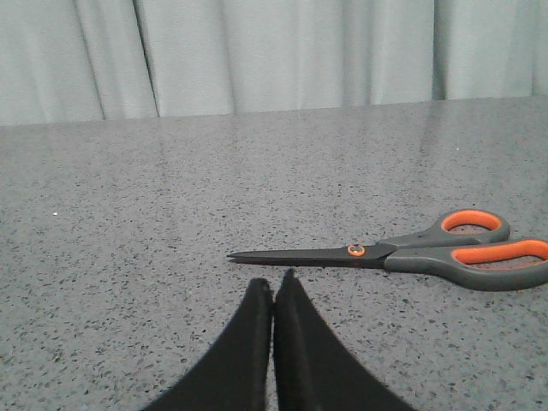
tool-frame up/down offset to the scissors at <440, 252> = down: 54 millimeters
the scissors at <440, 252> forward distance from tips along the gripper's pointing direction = 129 millimeters
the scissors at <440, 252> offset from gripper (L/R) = right: 103 millimeters
